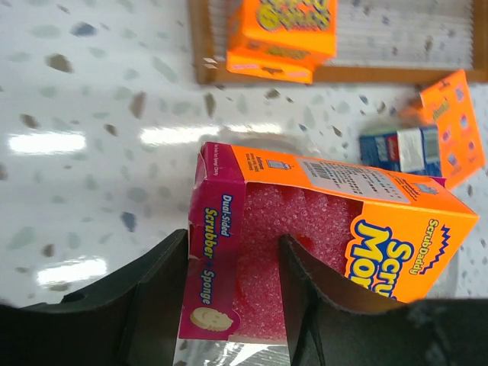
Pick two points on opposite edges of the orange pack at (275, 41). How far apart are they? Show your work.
Physical size ~ 10.9 cm
Endpoints: (229, 41), (335, 41)
Apparent size = 335 - 229 = 106 px
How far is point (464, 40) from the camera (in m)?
0.48
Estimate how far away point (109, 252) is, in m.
0.29
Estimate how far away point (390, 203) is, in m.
0.13
